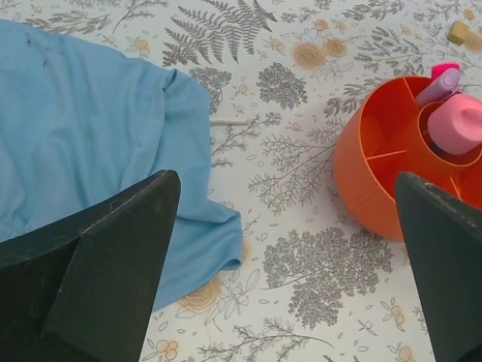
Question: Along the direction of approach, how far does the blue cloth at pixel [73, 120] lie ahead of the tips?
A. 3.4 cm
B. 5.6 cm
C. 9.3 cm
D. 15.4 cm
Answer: D

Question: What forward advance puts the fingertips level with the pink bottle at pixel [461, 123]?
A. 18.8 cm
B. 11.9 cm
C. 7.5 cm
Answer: B

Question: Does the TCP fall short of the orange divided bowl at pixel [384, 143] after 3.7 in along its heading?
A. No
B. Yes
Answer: B

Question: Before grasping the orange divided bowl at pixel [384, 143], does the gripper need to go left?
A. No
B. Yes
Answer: A

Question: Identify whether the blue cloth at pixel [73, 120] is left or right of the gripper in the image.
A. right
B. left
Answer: B

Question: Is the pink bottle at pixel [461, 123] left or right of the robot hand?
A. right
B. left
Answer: A

